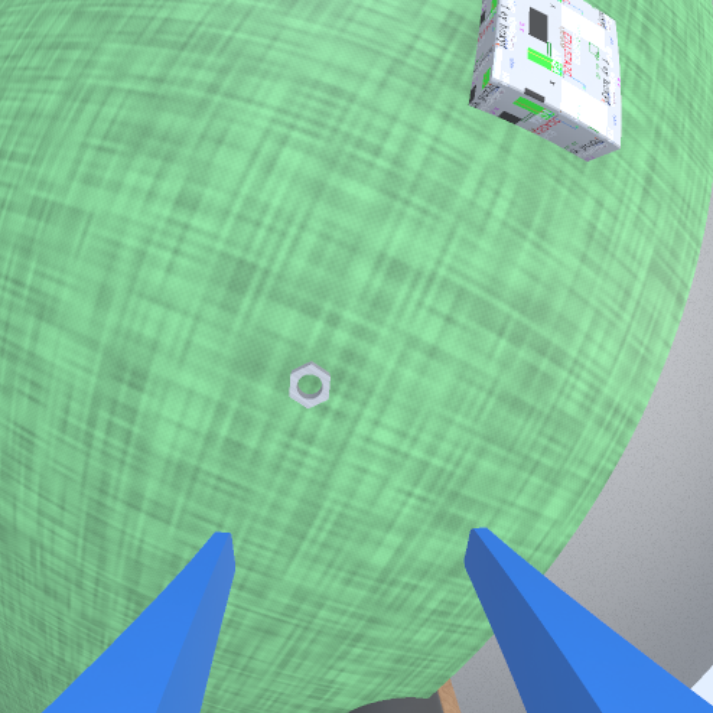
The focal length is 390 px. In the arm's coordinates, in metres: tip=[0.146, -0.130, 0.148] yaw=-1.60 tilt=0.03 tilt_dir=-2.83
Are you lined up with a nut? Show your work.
Nut: pixel (305, 396)
Where the gripper would land: (339, 457)
Gap right in the image ~ -0.015 m
Gap up in the image ~ 0.030 m
Image right, in the arm's axes = (cos(yaw), sin(yaw)) = (cos(-1.60), sin(-1.60)) = (-0.029, -1.000)
Image up, in the arm's axes = (-sin(yaw), cos(yaw)) = (1.000, -0.029)
Move = gap right * image right + gap up * image up = -0.015 * (-0.029, -1.000) + 0.030 * (1.000, -0.029) = (0.030, 0.014) m
Goal = tip + move = (0.146, -0.130) + (0.030, 0.014) = (0.176, -0.116) m
Length of the move = sqrt(0.030**2 + 0.014**2) = 0.033 m
Lined up (within 0.02 m)? 0.033 >= 0.02, so no
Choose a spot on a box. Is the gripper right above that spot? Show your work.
Box: pixel (550, 72)
Where the gripper would land: (339, 457)
Gap right in the image ~ 0.087 m
Gap up in the image ~ 0.177 m
Image right, in the arm's axes = (cos(yaw), sin(yaw)) = (cos(-1.60), sin(-1.60)) = (-0.029, -1.000)
Image up, in the arm's axes = (-sin(yaw), cos(yaw)) = (1.000, -0.029)
Move = gap right * image right + gap up * image up = 0.087 * (-0.029, -1.000) + 0.177 * (1.000, -0.029) = (0.174, -0.092) m
Goal = tip + move = (0.146, -0.130) + (0.174, -0.092) = (0.320, -0.222) m
Length of the move = sqrt(0.174**2 + (-0.092)**2) = 0.197 m
Lined up (within 0.02 m)? 0.197 >= 0.02, so no
